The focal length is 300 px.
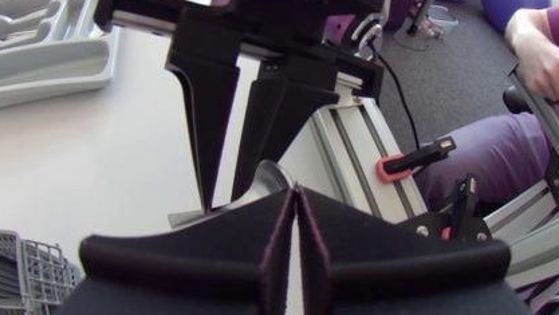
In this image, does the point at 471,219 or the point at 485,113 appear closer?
the point at 471,219

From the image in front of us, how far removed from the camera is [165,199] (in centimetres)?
31.9

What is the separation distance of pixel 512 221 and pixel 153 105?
51.3cm

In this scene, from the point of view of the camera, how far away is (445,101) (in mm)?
1497

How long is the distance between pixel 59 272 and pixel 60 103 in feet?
0.832

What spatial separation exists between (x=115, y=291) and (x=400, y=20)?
6.695ft

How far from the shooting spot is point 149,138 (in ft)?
1.147

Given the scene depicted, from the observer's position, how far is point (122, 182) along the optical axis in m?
0.317

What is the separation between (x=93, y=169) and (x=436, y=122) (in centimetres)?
150.6

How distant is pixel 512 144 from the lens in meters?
0.549

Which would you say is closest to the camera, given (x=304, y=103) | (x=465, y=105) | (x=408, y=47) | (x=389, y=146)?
(x=304, y=103)

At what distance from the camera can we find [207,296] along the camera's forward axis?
0.147ft

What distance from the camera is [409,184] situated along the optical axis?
329 millimetres

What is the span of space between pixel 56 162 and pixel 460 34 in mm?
2496

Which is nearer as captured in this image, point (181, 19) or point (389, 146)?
point (181, 19)

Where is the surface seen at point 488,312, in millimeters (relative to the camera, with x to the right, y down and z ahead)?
(33, 27, 36)

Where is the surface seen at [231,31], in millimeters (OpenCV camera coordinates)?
(-21, -53, 121)

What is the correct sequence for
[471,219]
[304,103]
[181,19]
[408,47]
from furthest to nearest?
1. [408,47]
2. [471,219]
3. [304,103]
4. [181,19]

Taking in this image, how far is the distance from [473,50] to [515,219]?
6.826 feet

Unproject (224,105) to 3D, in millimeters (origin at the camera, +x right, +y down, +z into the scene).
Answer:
(-24, -23, 131)

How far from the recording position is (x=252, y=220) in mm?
68

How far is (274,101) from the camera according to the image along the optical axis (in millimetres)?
139

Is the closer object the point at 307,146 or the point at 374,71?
the point at 374,71
